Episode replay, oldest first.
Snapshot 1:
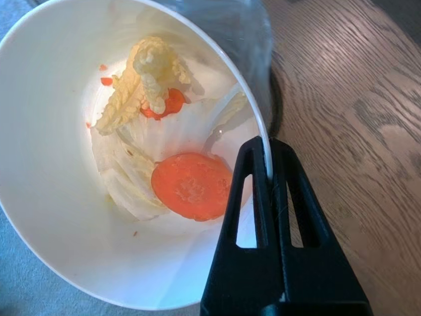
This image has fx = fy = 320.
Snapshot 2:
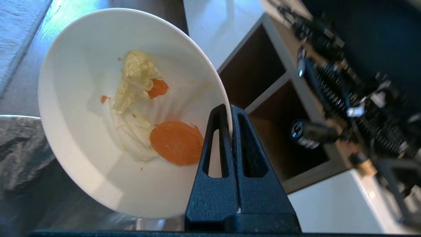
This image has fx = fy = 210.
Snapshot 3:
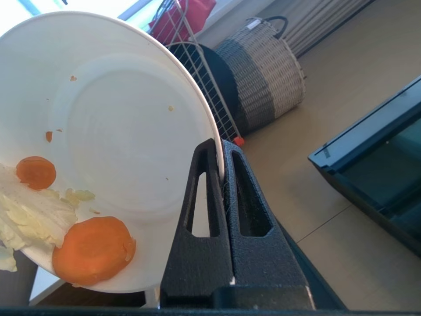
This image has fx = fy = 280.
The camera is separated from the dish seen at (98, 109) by 149 millimeters.
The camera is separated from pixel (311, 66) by 1300 millimeters.
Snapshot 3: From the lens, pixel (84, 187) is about 163 millimeters away.
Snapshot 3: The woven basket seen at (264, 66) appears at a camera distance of 1028 millimeters.
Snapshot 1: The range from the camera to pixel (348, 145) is 502 millimeters.
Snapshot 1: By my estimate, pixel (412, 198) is 479 millimeters from the camera.
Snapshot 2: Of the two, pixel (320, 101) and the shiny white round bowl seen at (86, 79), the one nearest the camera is the shiny white round bowl seen at (86, 79).
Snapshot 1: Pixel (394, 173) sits 484 millimeters from the camera.
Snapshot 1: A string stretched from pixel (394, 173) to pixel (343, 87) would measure 159 millimeters.
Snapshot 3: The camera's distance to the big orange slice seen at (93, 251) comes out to 140 millimeters.
